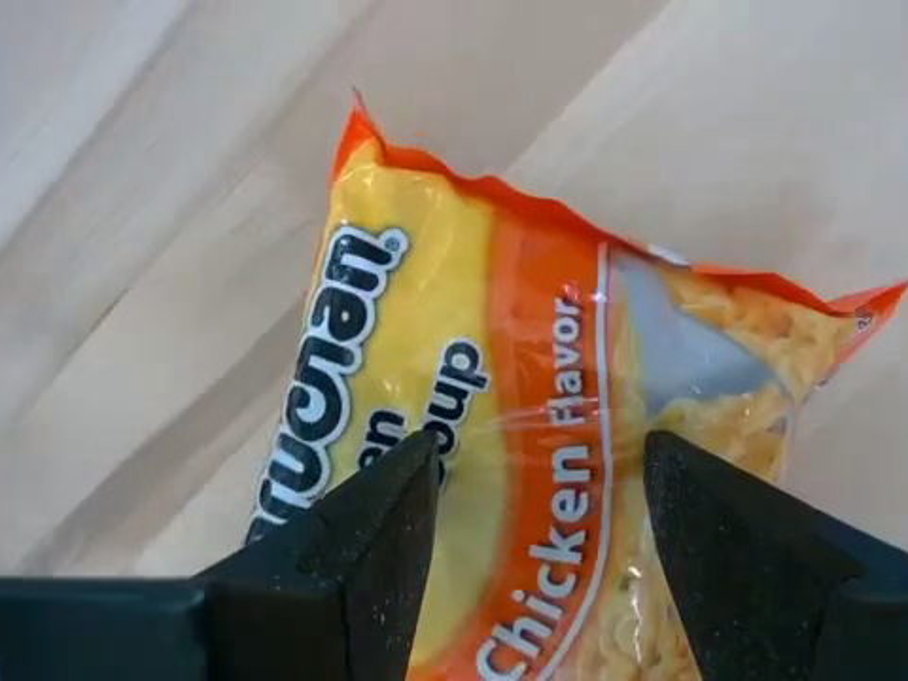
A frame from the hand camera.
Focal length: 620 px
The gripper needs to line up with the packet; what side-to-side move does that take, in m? left by 0.005
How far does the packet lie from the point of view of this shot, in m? 0.106
